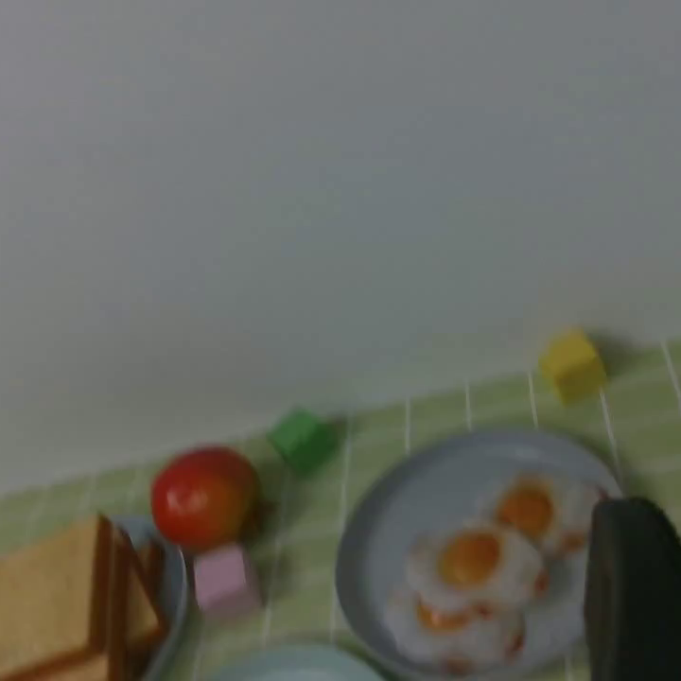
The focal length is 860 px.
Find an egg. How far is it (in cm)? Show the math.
Pixel: (476, 566)
Edge pixels: (407, 567), (545, 567)
Apparent size = 545 − 407 = 138 px
Physical size ≈ 7.5 cm
Distance = focal length × physical size ÷ apparent size = 860 × 7.5 ÷ 138 = 46.7 cm
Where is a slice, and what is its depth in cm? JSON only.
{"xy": [26, 625], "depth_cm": 48.5}
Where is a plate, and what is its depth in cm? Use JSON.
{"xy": [429, 493], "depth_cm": 50.4}
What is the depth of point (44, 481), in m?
0.662
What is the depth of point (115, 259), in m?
0.520
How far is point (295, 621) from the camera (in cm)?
48.2
